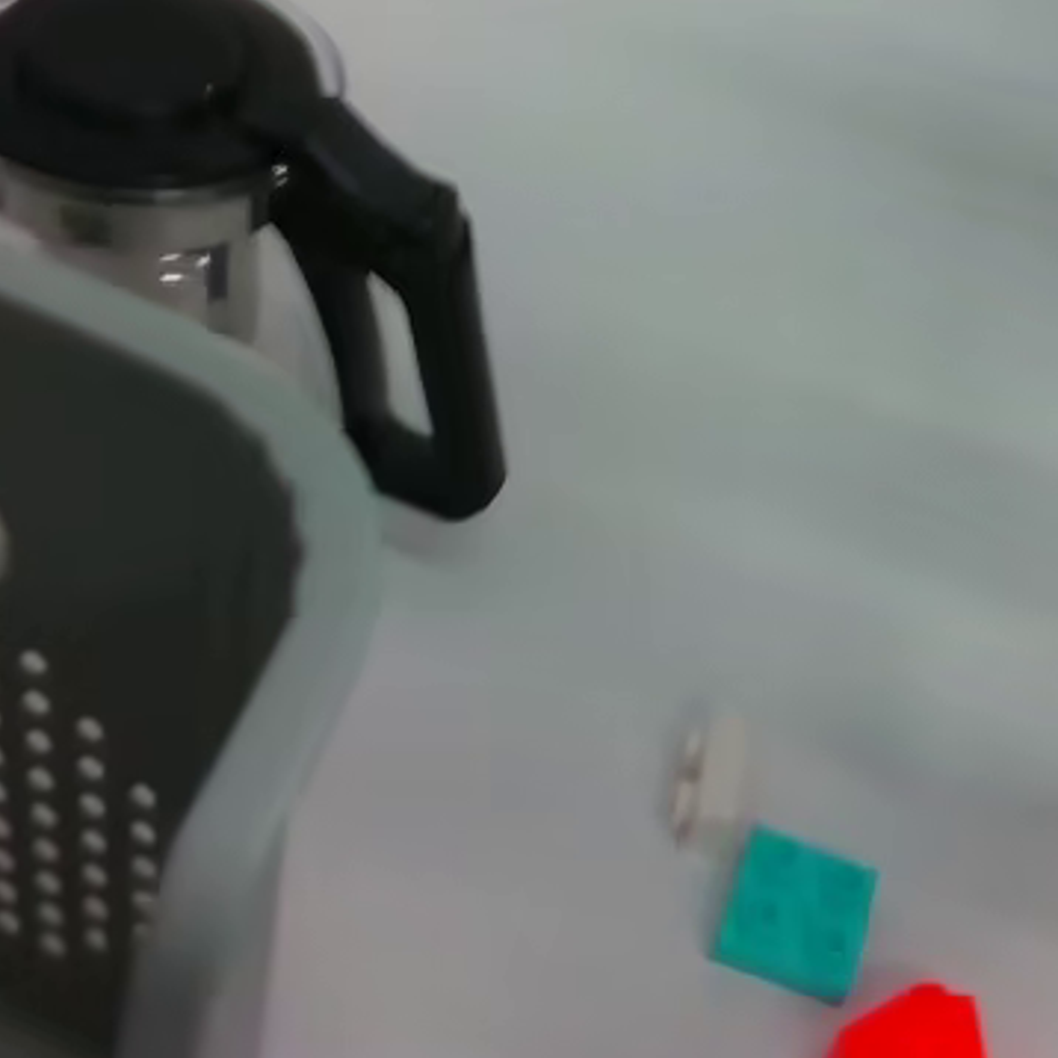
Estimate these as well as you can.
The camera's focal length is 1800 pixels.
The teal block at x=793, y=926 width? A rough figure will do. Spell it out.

three centimetres

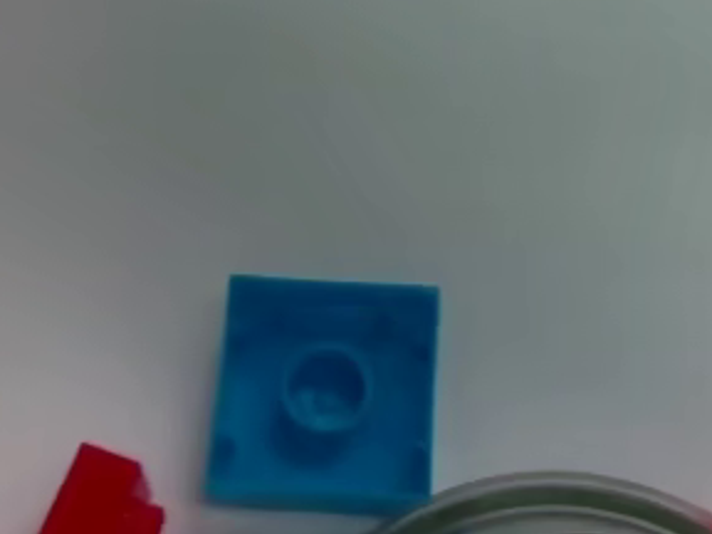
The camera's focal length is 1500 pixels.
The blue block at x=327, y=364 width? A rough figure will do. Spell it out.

three centimetres

